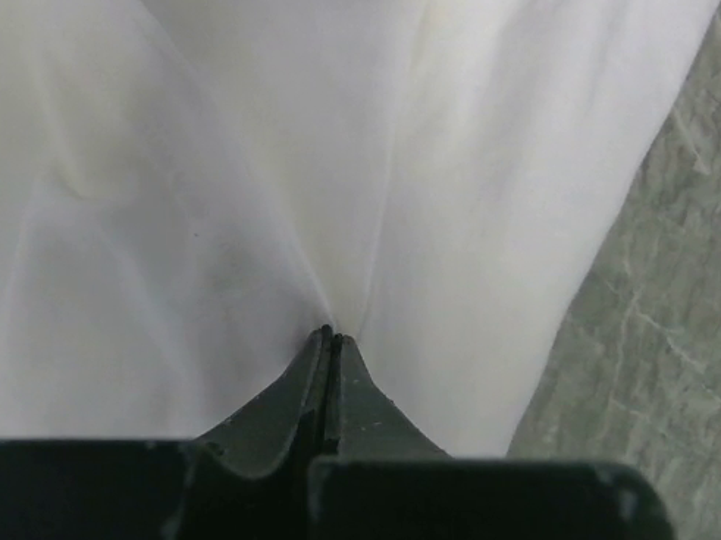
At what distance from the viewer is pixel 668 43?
168 millimetres

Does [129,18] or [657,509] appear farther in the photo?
[129,18]

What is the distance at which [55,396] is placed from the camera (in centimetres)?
13.9

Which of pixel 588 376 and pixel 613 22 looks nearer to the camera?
pixel 613 22

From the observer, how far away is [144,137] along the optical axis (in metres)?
0.131

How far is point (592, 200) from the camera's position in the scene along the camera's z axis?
0.562ft

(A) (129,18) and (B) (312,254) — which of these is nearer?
(A) (129,18)

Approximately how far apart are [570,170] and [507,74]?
0.111 feet

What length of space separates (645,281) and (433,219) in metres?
0.097

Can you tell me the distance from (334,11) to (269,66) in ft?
0.068

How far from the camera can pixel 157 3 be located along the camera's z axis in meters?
0.129

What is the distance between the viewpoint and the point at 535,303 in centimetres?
17.3

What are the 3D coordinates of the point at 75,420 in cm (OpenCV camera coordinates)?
(-7.1, 3.7, 14.1)

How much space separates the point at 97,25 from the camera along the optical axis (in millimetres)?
126

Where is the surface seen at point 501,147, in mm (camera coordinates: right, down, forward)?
(38, -33, 157)

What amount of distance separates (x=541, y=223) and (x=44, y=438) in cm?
14.3

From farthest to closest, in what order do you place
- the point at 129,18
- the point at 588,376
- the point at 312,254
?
the point at 588,376 → the point at 312,254 → the point at 129,18

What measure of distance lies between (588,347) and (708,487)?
104mm

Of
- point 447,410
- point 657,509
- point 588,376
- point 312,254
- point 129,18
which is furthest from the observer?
point 588,376

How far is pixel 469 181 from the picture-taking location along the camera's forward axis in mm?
156

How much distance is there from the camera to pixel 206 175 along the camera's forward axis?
0.137 metres

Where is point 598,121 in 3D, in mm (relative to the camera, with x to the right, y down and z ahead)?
(68, -43, 165)

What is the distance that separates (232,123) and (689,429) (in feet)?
0.700
